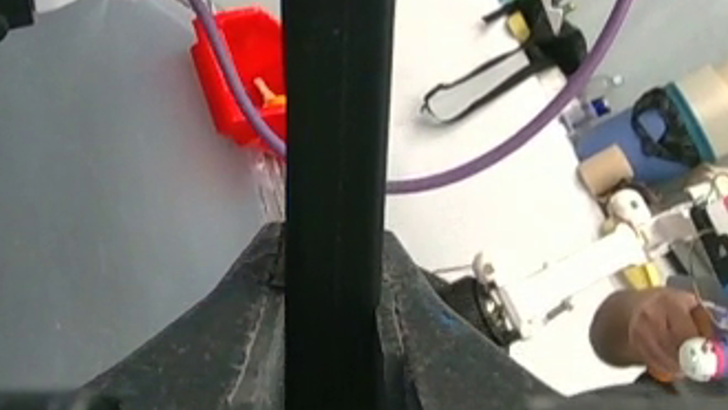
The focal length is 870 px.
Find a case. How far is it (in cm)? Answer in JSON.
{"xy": [347, 36], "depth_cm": 10.0}
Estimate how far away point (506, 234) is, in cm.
234.7
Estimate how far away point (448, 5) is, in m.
2.627
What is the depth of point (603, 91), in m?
2.542
